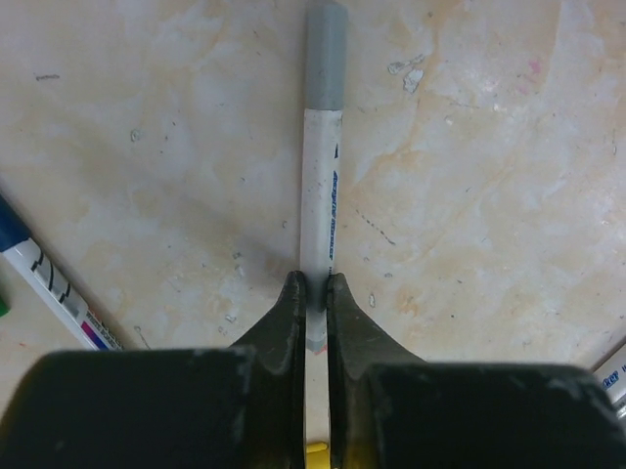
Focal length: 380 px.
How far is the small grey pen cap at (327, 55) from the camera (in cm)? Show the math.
True size ≈ 1.2 cm
Edges: (306, 55), (344, 56)
Size in pixels = √((344 − 306)² + (56 − 55)²) = 38 px
Distance = focal length × true size ÷ size in pixels = 380 × 1.2 ÷ 38 = 12.0 cm
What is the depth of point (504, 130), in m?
0.138
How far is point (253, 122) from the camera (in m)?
0.131
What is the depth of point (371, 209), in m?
0.145
